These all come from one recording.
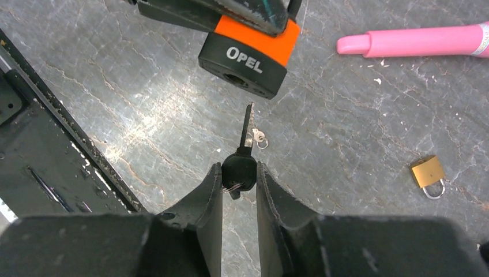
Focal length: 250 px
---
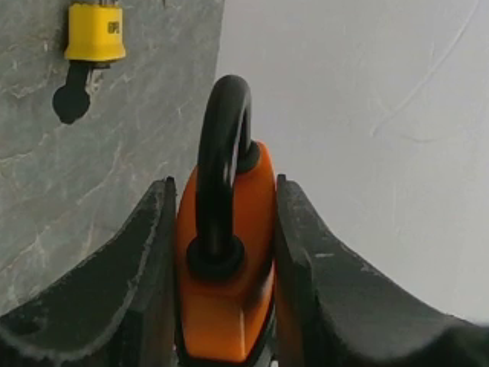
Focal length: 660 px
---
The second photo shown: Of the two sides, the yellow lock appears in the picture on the left.
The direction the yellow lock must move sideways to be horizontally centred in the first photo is left.
